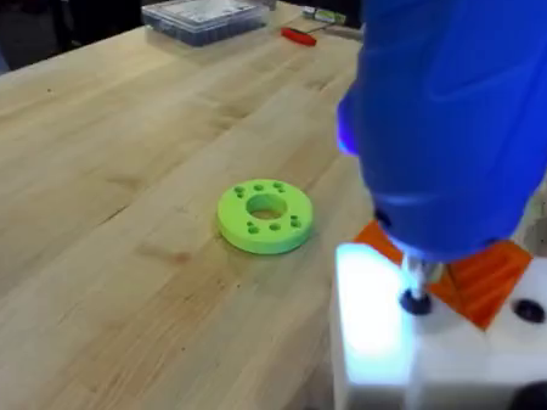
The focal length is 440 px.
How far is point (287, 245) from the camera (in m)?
0.387
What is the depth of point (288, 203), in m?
0.417
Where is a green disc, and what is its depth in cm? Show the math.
Location: (264, 207)
Edges: (218, 216), (311, 216)
Size in the image = 311 - 218 = 93 px
Physical size ≈ 8.4 cm
Depth = focal length · physical size / size in the image = 440 · 8.4 / 93 = 39.7 cm
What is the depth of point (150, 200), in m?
0.426
